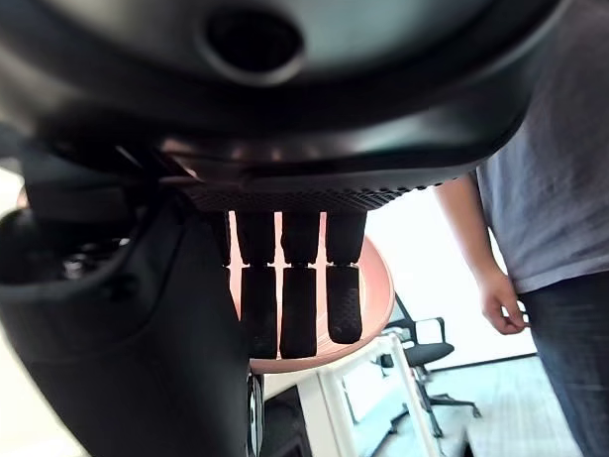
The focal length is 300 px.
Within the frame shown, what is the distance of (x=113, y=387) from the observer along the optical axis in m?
0.048

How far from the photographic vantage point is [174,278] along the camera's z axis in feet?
0.173

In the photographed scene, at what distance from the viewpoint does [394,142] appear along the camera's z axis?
5.9cm

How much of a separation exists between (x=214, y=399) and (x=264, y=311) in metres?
0.059

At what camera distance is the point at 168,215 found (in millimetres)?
55

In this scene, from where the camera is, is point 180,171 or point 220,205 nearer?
point 180,171

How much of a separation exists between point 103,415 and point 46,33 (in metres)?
0.059

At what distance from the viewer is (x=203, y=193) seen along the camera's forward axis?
0.249 ft

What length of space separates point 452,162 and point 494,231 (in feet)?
1.900

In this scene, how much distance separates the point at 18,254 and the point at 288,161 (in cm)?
4.7

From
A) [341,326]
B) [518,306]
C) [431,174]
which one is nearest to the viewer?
[431,174]

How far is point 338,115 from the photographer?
0.169 ft

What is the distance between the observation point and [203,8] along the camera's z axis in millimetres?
38

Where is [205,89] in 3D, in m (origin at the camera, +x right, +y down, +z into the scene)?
(-0.016, -0.022, 0.047)

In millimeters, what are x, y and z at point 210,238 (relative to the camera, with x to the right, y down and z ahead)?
(-21, 2, 68)

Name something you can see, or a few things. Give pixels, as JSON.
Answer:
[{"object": "person", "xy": [524, 174]}, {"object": "plate", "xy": [369, 285]}]

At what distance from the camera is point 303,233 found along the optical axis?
0.131 m

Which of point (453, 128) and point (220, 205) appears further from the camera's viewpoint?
point (220, 205)
